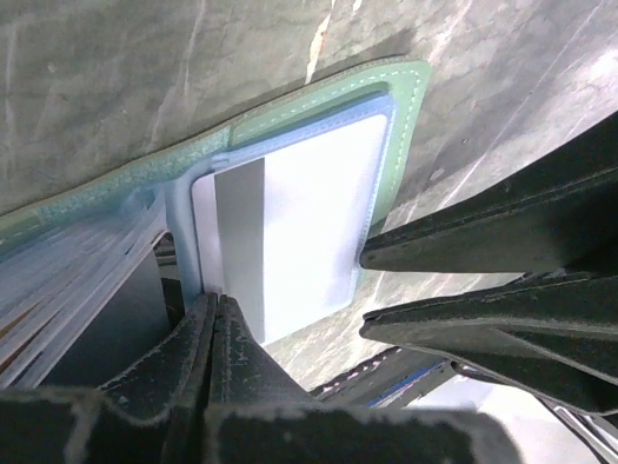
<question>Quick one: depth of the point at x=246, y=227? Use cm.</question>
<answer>Roughly 13.5cm</answer>
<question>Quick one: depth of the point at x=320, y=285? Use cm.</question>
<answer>Roughly 18.1cm</answer>
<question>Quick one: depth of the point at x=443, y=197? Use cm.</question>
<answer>Roughly 22.0cm</answer>
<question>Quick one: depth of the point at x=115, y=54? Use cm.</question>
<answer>Roughly 8.6cm</answer>
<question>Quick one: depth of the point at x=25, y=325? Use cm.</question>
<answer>Roughly 9.0cm</answer>
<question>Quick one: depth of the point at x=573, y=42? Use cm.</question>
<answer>Roughly 20.8cm</answer>
